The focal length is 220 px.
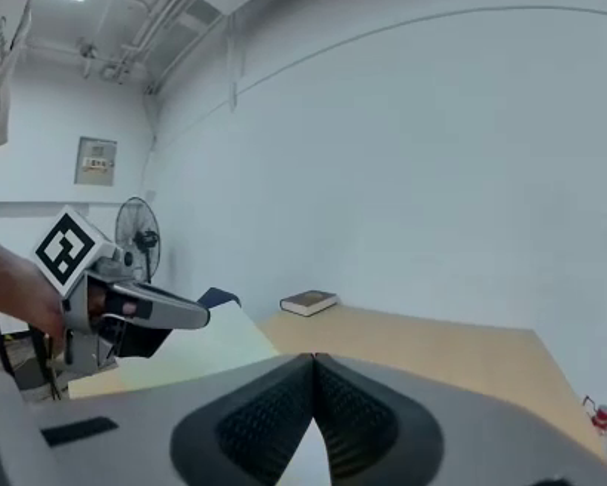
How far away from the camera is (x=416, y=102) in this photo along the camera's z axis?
803 millimetres

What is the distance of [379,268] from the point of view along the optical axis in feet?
3.044

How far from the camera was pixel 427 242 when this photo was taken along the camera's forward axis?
0.809 meters

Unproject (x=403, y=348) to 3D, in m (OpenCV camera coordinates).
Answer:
(0.294, 0.316, 0.588)

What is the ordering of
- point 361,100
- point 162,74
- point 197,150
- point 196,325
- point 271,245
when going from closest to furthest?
point 196,325, point 361,100, point 271,245, point 197,150, point 162,74

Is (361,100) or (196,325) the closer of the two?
(196,325)

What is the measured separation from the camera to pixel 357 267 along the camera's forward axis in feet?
3.253

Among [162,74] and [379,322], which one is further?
[162,74]

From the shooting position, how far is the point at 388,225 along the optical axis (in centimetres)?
90.4

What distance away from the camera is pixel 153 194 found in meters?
2.494

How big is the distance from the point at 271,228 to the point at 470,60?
4.277 ft

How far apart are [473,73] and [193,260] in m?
2.276

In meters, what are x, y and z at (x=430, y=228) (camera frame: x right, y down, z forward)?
(0.497, -0.057, 0.801)

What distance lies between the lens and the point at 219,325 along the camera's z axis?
1.642 feet

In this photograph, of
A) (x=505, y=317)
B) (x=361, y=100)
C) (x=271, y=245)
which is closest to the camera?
(x=505, y=317)

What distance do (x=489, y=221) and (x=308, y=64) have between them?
1.263 metres

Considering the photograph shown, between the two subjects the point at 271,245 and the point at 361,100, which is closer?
the point at 361,100

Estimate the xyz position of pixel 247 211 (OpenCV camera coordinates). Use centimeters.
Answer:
(-36.1, -20.7, 143.1)

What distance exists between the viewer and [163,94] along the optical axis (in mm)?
2402

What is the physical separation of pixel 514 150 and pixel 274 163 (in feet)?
3.854

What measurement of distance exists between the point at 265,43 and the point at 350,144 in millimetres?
1201

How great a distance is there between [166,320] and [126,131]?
3281 millimetres

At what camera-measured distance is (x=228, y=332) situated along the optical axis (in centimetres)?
49.7
